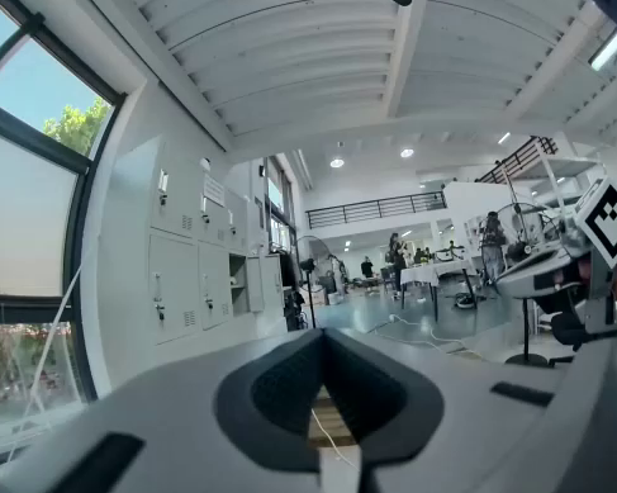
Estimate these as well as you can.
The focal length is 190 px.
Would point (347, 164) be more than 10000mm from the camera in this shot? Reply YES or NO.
NO
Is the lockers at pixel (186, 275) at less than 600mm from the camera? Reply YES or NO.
NO
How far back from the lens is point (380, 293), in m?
4.660
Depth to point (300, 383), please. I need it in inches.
3.3
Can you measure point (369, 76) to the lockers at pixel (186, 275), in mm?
2160
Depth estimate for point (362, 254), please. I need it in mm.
5350
